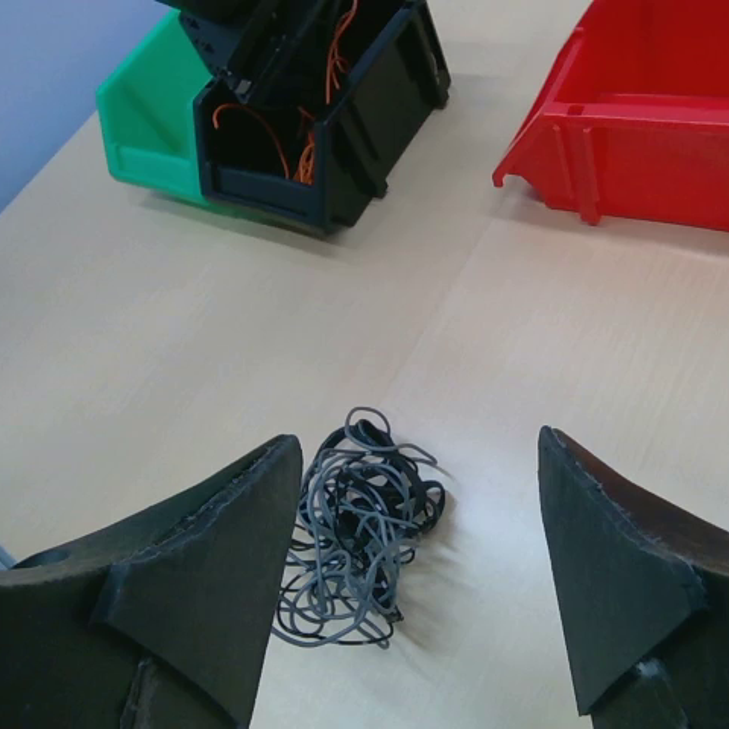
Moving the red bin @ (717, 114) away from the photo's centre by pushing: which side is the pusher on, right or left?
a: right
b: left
b: left

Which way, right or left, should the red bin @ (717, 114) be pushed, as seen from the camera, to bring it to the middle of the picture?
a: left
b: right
a: left

